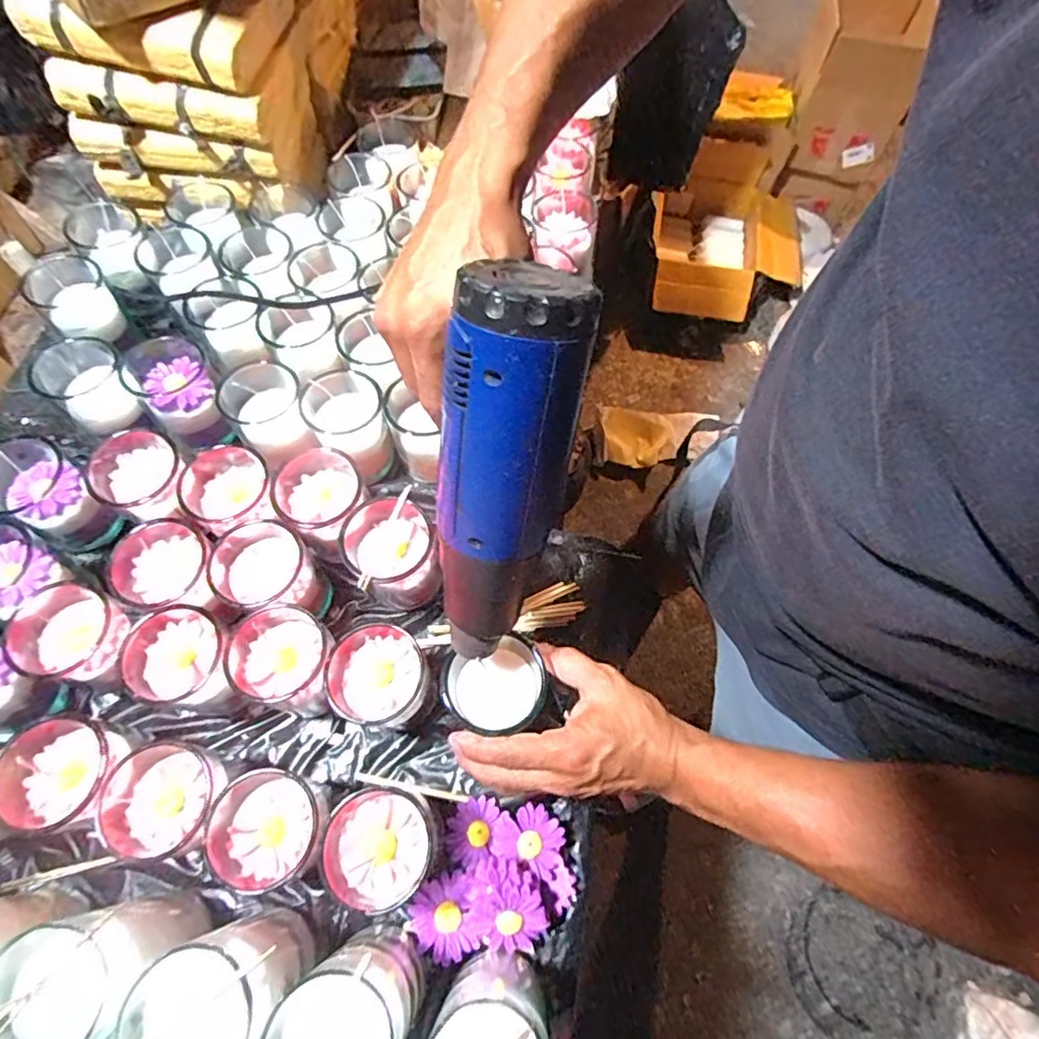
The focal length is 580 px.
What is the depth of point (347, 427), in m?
0.521
